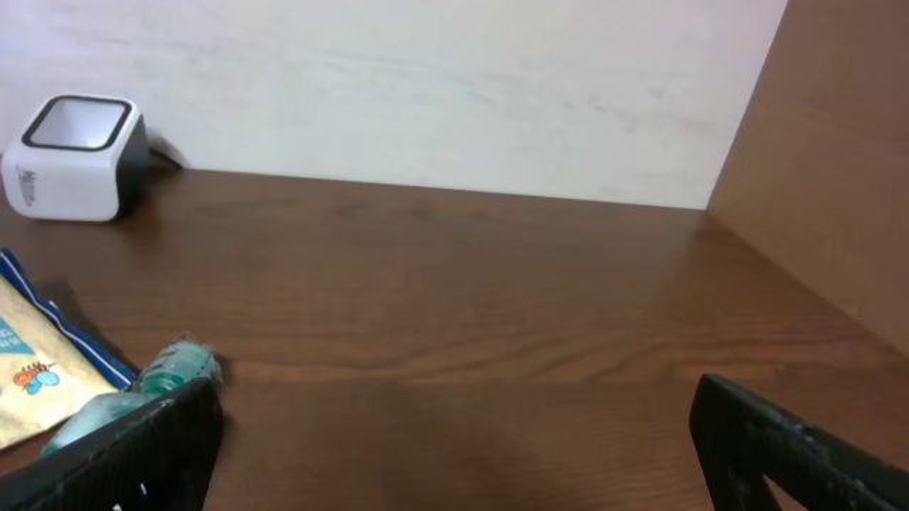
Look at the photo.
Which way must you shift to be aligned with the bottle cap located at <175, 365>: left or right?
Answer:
Left.
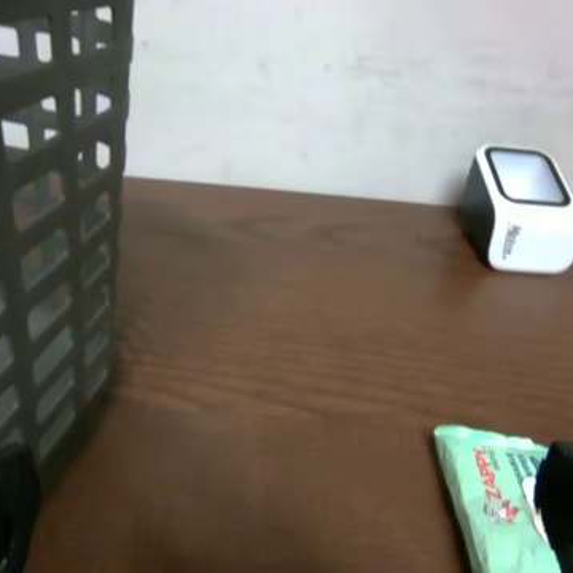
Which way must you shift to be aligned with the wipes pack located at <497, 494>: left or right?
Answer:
Right.
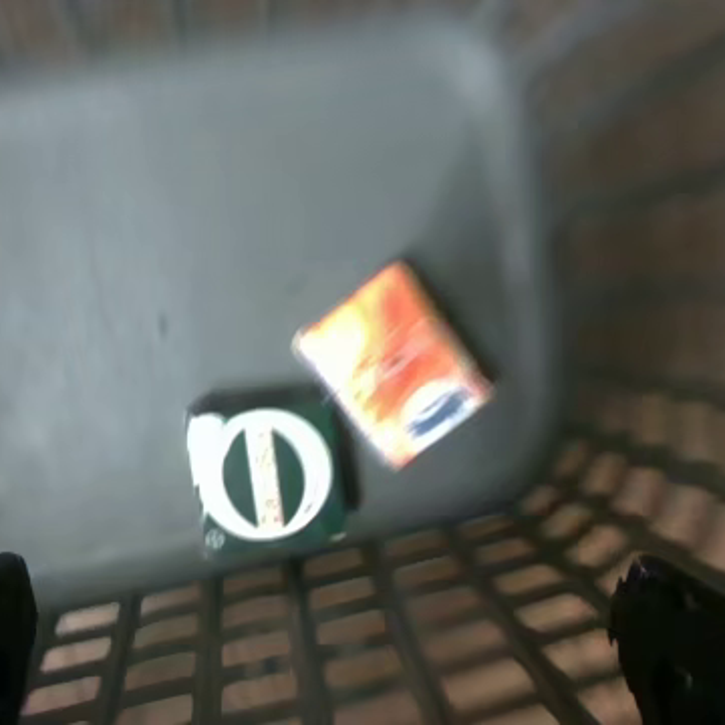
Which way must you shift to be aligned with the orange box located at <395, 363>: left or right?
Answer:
Right.
